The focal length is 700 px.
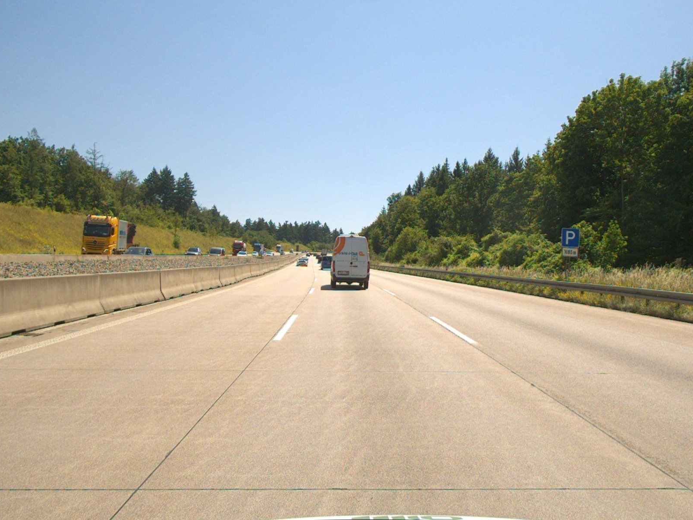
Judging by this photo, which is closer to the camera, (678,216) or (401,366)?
(401,366)

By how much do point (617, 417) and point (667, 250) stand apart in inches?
2316

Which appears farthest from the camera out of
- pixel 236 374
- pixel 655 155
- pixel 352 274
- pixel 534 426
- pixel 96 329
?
pixel 655 155

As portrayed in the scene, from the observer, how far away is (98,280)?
18.7m

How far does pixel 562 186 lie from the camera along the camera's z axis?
73.0m

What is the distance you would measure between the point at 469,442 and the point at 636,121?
6247cm

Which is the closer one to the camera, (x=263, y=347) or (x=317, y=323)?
(x=263, y=347)

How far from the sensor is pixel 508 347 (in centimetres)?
1255

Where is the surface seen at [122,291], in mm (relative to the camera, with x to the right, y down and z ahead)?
(-6542, 886, 20648)

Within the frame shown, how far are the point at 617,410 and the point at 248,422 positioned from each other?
3.83 m

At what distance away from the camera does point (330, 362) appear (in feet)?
34.6

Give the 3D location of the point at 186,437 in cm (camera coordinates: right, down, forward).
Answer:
(-137, 145, 606)

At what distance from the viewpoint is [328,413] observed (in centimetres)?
709

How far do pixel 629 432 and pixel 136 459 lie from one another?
4266mm

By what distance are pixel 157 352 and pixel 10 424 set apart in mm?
4966

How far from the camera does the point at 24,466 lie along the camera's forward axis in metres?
5.25

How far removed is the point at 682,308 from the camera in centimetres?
1997

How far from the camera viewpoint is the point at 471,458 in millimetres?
5455

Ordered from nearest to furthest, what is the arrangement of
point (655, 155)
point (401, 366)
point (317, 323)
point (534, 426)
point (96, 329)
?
point (534, 426) < point (401, 366) < point (96, 329) < point (317, 323) < point (655, 155)

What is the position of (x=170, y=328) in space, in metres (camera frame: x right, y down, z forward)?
(-3.84, 1.43, 15.38)

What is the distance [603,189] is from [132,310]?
199 feet

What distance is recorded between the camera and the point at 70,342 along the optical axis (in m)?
12.9

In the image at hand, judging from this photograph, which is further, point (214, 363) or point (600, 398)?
point (214, 363)
